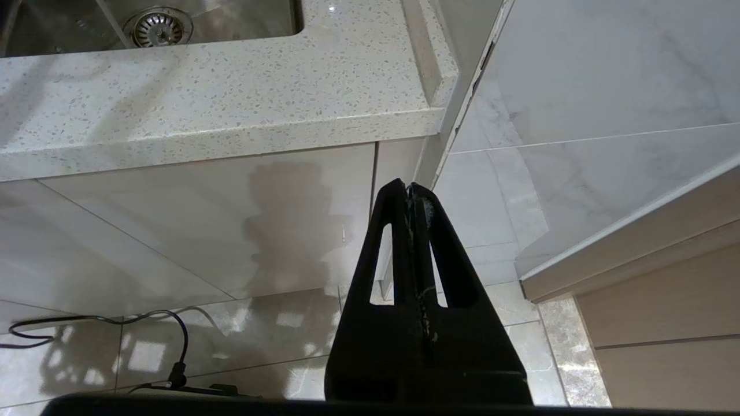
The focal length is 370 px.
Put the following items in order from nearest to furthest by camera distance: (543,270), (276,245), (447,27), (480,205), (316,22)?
(447,27), (316,22), (480,205), (276,245), (543,270)

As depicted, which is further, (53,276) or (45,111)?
(53,276)

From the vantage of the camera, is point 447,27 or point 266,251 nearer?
point 447,27

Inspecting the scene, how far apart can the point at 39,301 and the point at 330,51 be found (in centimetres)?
84.5

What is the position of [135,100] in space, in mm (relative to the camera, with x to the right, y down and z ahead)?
(-189, -86, 290)

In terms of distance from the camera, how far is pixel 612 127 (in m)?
0.319

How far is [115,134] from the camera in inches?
10.90

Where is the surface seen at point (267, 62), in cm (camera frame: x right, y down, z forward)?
(-8.8, -12.3, 30.7)

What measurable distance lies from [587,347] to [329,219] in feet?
2.680

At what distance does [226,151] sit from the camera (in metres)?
0.300

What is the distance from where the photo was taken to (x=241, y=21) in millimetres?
645

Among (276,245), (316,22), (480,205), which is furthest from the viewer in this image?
(276,245)

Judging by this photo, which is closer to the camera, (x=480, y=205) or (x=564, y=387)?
(x=480, y=205)

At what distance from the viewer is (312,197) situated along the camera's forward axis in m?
0.450

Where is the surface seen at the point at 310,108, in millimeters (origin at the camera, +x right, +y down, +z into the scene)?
(-49, -78, 287)

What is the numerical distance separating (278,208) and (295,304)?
0.579 m

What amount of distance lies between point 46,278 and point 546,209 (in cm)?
80.5

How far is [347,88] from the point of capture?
295 millimetres

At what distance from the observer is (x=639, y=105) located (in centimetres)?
29.3

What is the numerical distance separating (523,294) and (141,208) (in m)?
0.892

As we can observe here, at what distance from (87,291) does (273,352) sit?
439 mm

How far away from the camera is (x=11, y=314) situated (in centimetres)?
81.0

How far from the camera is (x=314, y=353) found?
95.3cm
